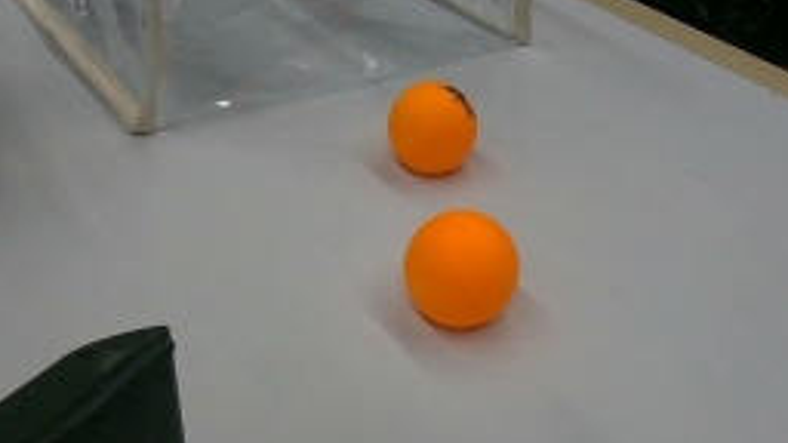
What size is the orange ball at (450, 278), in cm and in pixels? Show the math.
Actual size: about 3.8 cm
Edge pixels: (420, 309), (501, 229)
Size in pixels = sqrt((501 - 420)^2 + (309 - 229)^2) = 114 px
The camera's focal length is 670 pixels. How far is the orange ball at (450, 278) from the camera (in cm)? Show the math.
Distance = focal length * actual size / size in pixels = 670 * 3.8 / 114 = 22.3 cm
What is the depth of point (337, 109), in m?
0.338
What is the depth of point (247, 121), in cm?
32.1
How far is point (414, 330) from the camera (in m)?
0.233
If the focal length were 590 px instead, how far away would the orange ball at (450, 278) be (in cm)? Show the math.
Distance = focal length * actual size / size in pixels = 590 * 3.8 / 114 = 19.7 cm
